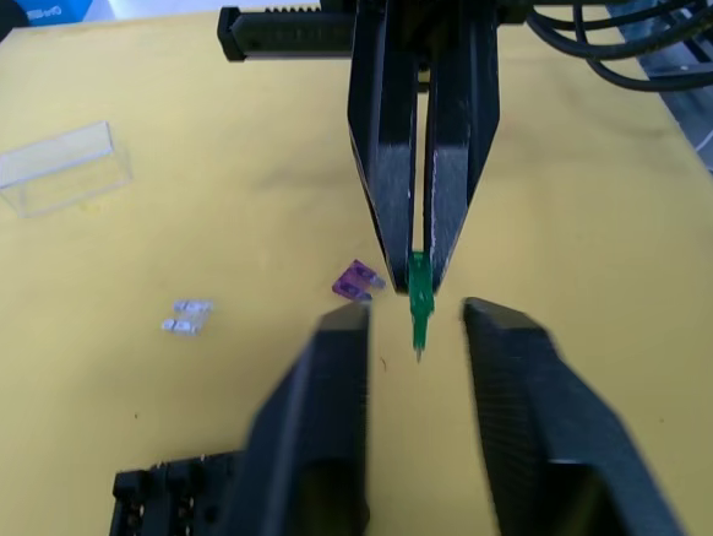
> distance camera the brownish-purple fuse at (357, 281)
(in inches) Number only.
8.7
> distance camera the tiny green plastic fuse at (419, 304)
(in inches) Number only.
4.0
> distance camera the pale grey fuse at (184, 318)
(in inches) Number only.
8.7
